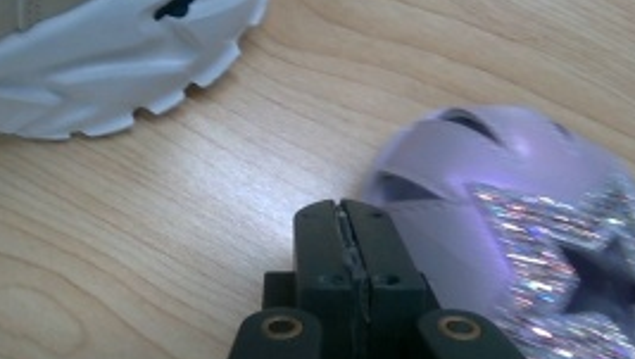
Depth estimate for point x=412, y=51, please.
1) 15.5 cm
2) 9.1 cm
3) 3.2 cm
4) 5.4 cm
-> 1) 15.5 cm
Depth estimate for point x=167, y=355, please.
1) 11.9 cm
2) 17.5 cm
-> 1) 11.9 cm
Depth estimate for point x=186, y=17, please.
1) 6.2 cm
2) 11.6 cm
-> 2) 11.6 cm
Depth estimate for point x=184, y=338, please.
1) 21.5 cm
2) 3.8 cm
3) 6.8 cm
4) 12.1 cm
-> 4) 12.1 cm
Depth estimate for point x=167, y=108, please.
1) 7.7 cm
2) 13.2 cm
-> 2) 13.2 cm
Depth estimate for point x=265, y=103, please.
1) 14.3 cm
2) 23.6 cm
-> 1) 14.3 cm
